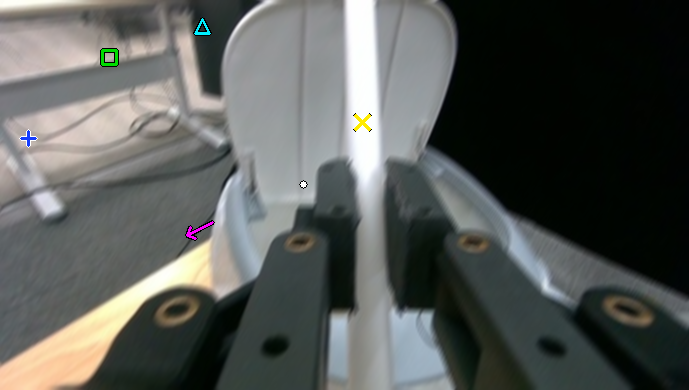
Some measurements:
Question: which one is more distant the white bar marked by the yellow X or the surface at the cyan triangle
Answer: the surface at the cyan triangle

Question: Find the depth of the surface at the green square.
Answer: 234.7 centimetres

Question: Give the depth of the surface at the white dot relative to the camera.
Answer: 27.5 centimetres

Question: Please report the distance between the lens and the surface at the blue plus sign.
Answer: 168.3 centimetres

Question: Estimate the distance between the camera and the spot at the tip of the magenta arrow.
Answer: 131.8 centimetres

